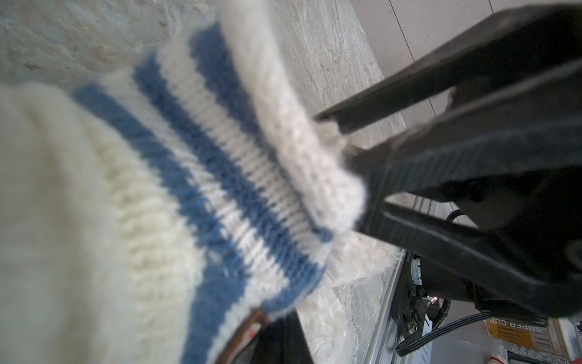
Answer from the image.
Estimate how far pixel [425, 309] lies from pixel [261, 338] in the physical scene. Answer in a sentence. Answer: The straight-line distance between pixel [261, 338] and pixel [425, 309] is 36.0 cm.
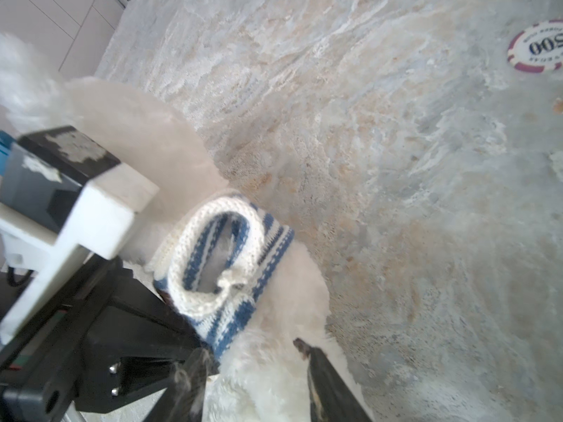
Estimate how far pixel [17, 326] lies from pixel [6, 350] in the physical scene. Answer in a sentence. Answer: The straight-line distance between pixel [6, 350] and pixel [17, 326] is 1.2 cm.
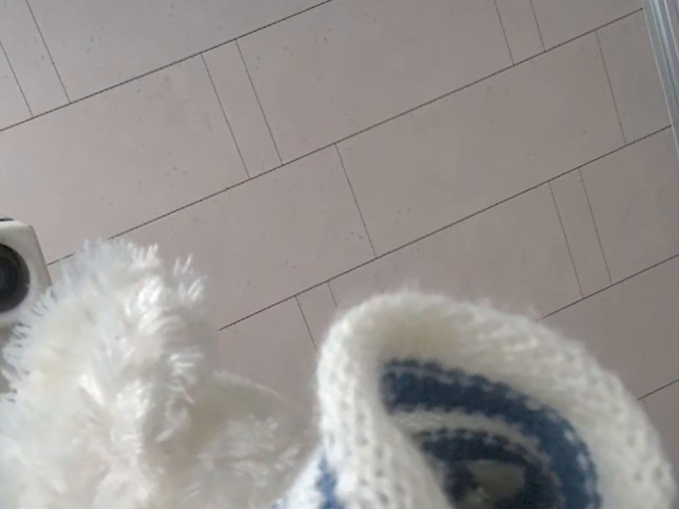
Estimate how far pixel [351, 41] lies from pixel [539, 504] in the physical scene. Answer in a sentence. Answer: The straight-line distance between pixel [539, 504] and pixel [351, 41] is 72.4 cm.
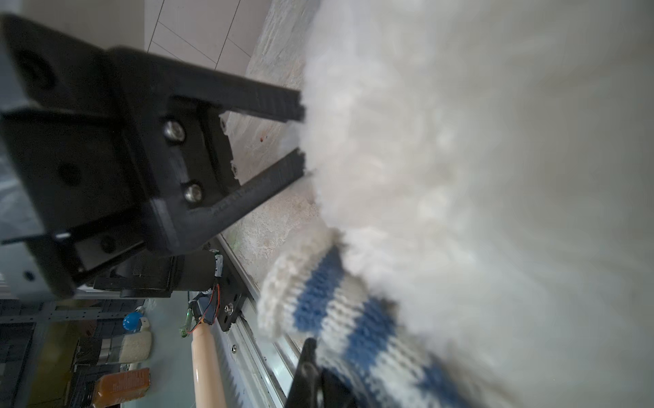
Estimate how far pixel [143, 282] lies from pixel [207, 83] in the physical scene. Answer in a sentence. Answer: The straight-line distance between pixel [207, 83] and pixel [143, 282] is 29.9 cm.
